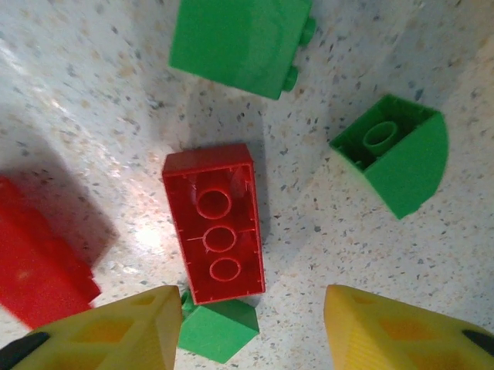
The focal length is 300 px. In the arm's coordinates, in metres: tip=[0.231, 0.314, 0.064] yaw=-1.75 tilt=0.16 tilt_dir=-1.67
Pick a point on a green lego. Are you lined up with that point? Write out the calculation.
Green lego: at (395, 144)
Going straight down, the gripper lands at: (239, 240)
Gap right in the picture ≈ 0.057 m
Gap up in the picture ≈ 0.038 m
Picture right, in the arm's axes = (cos(yaw), sin(yaw)) = (cos(-1.75), sin(-1.75)) = (-0.178, -0.984)
Picture up, in the arm's axes = (-sin(yaw), cos(yaw)) = (0.984, -0.178)
Move = gap right × picture right + gap up × picture up = 0.057 × (-0.178, -0.984) + 0.038 × (0.984, -0.178) = (0.027, -0.063) m
Target = tip + move = (0.231, 0.314) + (0.027, -0.063) = (0.258, 0.251) m
Length of the move = √(0.027² + (-0.063)²) = 0.069 m
Lined up (within 0.02 m)? 0.069 ≥ 0.02, so no
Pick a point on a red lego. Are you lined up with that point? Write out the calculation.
Red lego: at (210, 183)
Going straight down, the gripper lands at: (239, 240)
Gap right in the picture ≈ -0.010 m
Gap up in the picture ≈ 0.027 m
Picture right, in the arm's axes = (cos(yaw), sin(yaw)) = (cos(-1.75), sin(-1.75)) = (-0.178, -0.984)
Picture up, in the arm's axes = (-sin(yaw), cos(yaw)) = (0.984, -0.178)
Move = gap right × picture right + gap up × picture up = -0.010 × (-0.178, -0.984) + 0.027 × (0.984, -0.178) = (0.028, 0.005) m
Target = tip + move = (0.231, 0.314) + (0.028, 0.005) = (0.259, 0.319) m
Length of the move = √(0.028² + 0.005²) = 0.028 m
Lined up (within 0.02 m)? 0.028 ≥ 0.02, so no
